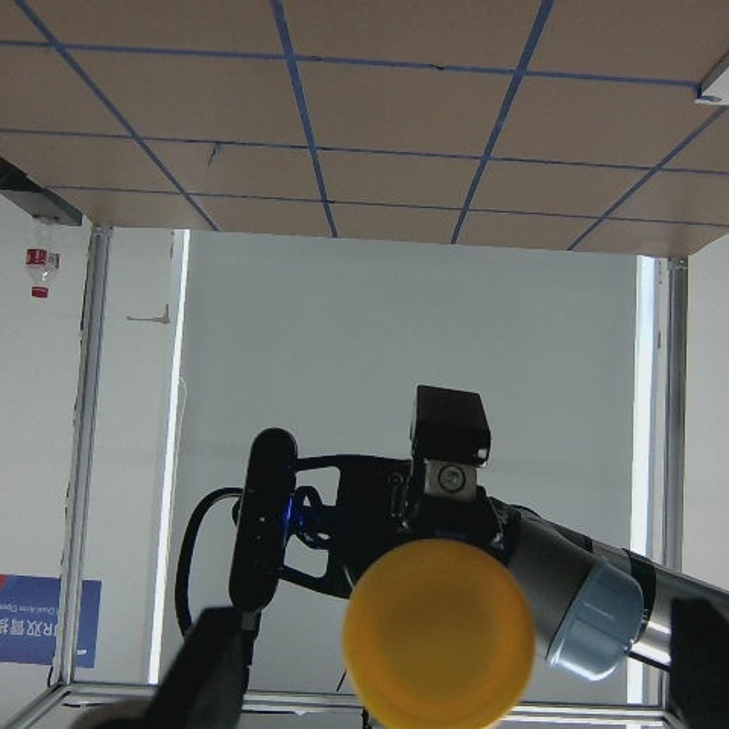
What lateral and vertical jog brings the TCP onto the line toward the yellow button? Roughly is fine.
Just 0 mm left and 29 mm down.
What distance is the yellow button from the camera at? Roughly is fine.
That's 215 mm.
